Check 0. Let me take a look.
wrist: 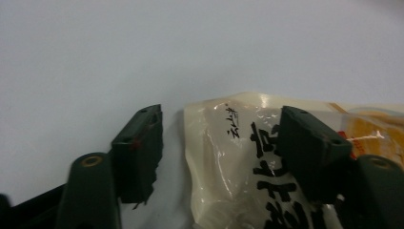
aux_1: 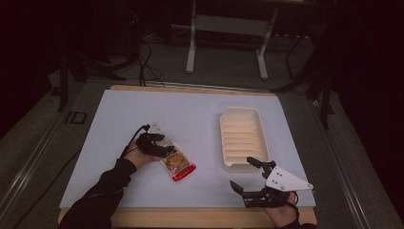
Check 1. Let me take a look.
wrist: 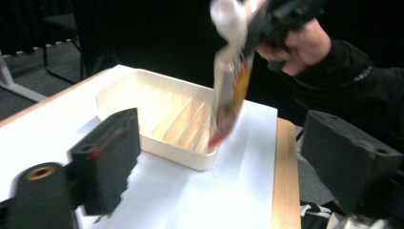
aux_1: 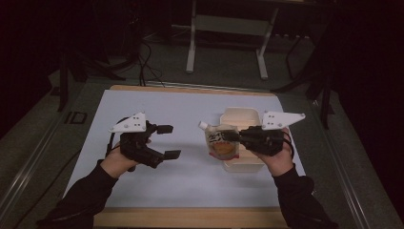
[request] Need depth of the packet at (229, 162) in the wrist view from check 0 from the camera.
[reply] roughly 3.4 in
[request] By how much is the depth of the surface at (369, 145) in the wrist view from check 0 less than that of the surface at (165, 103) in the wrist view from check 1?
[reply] 13.0 in
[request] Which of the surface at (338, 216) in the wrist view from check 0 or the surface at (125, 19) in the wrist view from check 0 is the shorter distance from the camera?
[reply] the surface at (338, 216) in the wrist view from check 0
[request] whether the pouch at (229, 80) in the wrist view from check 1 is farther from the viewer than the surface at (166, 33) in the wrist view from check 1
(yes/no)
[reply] no
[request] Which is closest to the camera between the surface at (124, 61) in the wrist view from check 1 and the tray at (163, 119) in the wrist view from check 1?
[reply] the tray at (163, 119) in the wrist view from check 1
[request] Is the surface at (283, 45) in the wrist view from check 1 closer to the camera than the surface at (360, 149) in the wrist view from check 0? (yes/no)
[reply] no
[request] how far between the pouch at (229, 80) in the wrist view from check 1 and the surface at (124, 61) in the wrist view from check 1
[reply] roughly 58.5 in
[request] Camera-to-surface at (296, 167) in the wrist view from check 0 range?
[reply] roughly 3.1 in
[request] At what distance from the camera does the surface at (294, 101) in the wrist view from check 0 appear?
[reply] roughly 4.6 in
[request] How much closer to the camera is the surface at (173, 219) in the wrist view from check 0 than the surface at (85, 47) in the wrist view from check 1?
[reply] 53.4 in
